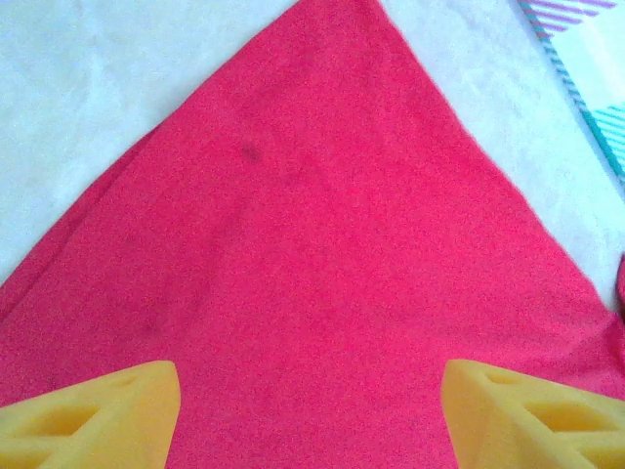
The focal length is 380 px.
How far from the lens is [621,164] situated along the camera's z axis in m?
0.398

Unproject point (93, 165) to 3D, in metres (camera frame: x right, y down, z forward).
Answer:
(-0.109, -0.036, 0.194)

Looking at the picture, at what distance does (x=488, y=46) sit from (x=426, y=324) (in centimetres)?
23.0

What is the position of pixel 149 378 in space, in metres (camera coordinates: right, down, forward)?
(-0.033, 0.030, 0.079)

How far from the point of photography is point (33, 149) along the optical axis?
18.3cm

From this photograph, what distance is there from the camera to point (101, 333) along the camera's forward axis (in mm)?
195

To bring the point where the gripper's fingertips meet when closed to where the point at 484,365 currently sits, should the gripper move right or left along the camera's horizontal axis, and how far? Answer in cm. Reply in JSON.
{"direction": "right", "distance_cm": 3.9}

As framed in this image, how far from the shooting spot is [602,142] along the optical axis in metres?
0.390

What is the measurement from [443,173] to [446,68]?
80 millimetres

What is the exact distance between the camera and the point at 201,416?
8.46 inches

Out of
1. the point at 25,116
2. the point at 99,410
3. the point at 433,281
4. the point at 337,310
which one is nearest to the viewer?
the point at 99,410

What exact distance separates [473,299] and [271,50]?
0.770ft

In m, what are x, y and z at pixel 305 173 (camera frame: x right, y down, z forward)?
(-0.001, -0.039, 0.241)

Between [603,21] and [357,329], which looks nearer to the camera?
[357,329]

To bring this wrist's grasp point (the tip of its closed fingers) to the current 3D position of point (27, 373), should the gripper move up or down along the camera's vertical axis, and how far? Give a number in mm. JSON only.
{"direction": "down", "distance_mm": 31}

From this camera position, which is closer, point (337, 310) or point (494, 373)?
point (494, 373)

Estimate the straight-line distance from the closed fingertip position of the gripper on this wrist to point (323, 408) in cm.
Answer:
17.3

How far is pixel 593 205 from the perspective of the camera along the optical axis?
370 mm

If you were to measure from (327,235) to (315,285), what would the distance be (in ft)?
0.107

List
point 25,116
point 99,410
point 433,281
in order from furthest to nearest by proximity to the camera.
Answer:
point 433,281
point 25,116
point 99,410

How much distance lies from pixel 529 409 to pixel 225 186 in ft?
0.606

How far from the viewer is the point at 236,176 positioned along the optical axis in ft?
0.732

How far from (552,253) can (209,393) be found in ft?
1.028

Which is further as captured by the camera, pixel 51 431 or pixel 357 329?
pixel 357 329

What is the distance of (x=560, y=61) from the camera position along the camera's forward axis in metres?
0.358

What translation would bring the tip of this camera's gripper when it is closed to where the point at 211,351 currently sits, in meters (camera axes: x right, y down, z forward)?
(-0.055, 0.030, 0.125)

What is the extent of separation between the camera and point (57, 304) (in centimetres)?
18.7
